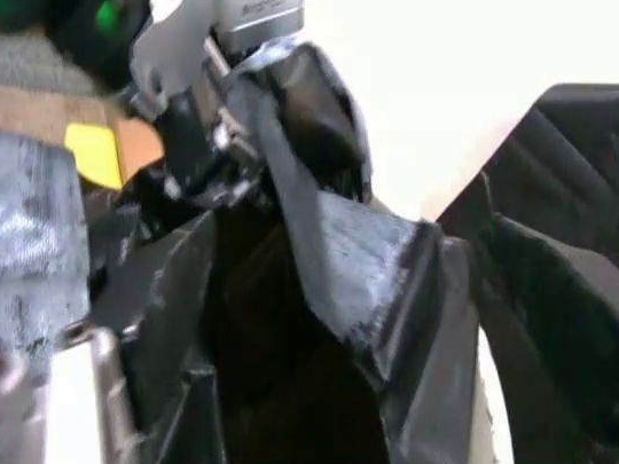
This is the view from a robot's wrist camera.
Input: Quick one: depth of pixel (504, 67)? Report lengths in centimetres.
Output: I'd estimate 38.7 centimetres.
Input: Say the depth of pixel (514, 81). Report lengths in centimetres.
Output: Estimated at 38.0 centimetres.
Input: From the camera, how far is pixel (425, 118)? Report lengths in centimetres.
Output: Approximately 46.0 centimetres.
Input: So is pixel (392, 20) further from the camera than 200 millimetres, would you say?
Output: yes
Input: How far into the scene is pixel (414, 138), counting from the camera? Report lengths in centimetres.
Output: The depth is 47.3 centimetres.
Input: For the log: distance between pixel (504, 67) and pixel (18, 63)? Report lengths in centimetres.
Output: Straight line: 69.0 centimetres.
